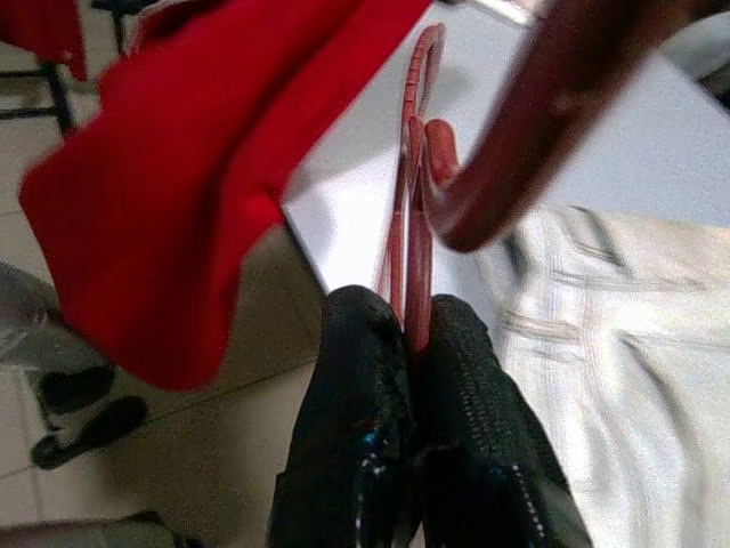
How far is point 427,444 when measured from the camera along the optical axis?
0.063m

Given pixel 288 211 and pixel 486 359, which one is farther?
pixel 288 211

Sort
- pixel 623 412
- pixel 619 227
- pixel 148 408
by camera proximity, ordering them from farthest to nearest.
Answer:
pixel 148 408 → pixel 619 227 → pixel 623 412

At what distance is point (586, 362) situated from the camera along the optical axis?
0.305 meters

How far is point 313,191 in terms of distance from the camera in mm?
339

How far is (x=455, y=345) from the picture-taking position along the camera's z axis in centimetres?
7.3

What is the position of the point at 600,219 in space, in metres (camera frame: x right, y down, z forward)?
(0.185, -0.040, 0.362)

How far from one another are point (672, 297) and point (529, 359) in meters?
0.154

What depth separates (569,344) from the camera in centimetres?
30.6

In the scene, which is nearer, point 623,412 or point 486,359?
point 486,359

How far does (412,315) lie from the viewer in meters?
0.079

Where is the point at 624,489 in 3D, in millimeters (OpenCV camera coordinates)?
(151, 125, 269)

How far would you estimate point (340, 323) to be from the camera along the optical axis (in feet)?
0.248

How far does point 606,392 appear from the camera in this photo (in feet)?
0.977

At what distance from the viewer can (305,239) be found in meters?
0.315

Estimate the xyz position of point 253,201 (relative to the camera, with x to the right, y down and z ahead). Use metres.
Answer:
(-0.068, -0.044, 0.296)

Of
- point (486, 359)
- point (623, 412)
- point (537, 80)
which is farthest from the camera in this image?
point (623, 412)

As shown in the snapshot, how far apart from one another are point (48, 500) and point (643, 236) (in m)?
0.947

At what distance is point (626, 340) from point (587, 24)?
331 mm

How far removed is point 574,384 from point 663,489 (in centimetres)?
7.1

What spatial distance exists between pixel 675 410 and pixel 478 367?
11.65 inches

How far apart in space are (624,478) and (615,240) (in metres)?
0.172

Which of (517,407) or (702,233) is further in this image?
(702,233)
